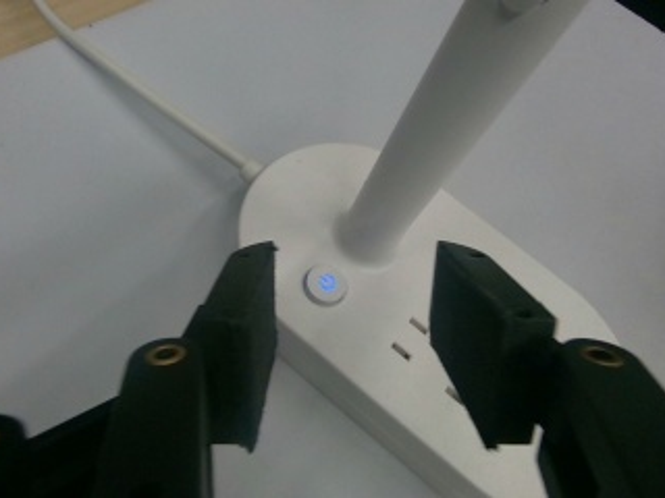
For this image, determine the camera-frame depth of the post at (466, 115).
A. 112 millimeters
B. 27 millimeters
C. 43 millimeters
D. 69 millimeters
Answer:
A.
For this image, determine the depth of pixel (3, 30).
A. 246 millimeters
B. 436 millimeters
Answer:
A.
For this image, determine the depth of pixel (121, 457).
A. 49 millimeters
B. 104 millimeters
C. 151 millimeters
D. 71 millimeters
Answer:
A.
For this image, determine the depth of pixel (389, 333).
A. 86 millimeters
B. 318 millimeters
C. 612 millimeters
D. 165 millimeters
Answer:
D.
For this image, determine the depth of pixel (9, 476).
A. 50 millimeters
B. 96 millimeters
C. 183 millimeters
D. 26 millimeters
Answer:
A.
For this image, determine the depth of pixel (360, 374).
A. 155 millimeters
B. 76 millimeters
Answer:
A.
